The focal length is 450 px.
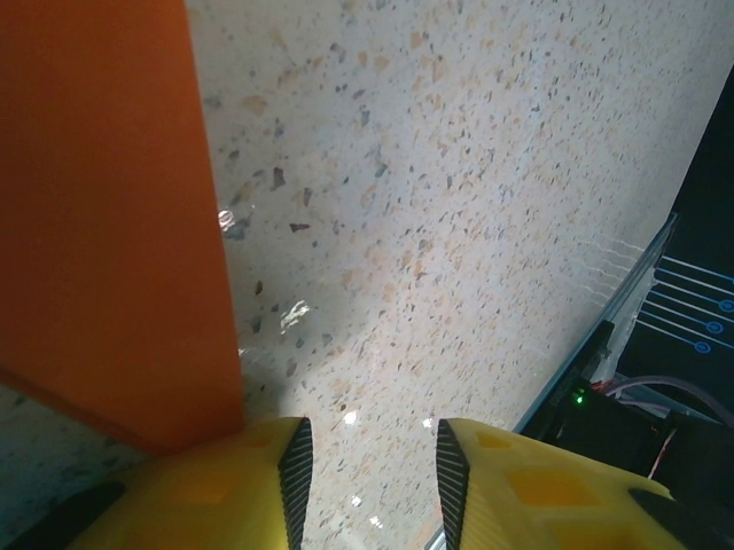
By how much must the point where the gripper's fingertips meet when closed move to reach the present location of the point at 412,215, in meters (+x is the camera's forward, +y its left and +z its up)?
(0.006, -0.009, 0.047)

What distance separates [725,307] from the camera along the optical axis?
54.6cm

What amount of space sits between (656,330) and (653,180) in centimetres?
39.0

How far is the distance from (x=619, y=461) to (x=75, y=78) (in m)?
0.372

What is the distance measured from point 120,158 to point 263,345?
0.041 meters

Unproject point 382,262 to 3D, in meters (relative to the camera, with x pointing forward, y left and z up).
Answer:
(0.098, -0.003, 0.003)

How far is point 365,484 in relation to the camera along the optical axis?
142 millimetres

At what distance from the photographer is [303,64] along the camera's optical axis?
63 mm

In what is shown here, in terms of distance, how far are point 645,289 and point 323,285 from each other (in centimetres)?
57.3

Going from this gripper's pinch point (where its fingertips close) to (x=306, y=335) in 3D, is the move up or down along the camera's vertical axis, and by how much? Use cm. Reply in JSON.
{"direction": "up", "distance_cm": 2.2}

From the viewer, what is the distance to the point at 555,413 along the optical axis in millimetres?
346

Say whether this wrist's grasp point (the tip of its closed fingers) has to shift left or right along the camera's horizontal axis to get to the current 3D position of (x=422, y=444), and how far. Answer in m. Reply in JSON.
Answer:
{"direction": "right", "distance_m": 0.020}

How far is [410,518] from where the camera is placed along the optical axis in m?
0.196

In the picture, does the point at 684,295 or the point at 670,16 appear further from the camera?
the point at 684,295

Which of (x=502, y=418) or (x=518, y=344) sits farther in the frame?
(x=502, y=418)

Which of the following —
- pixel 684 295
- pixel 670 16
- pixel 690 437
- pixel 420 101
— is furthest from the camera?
pixel 684 295

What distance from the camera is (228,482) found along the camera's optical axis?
0.064 meters

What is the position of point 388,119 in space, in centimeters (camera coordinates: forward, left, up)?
(8.1, -0.4, 2.8)

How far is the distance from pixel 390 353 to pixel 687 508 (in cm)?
27.7

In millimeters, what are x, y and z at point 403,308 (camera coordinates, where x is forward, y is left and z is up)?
(114, -9, -9)

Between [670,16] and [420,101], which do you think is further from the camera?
[670,16]

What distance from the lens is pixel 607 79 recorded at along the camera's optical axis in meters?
0.159

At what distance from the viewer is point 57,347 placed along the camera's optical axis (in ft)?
0.170

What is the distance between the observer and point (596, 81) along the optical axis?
0.153 metres

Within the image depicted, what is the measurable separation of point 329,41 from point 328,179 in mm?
21

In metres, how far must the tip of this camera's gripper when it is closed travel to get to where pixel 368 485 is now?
0.062

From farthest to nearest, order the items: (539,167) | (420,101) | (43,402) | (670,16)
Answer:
(670,16), (539,167), (420,101), (43,402)
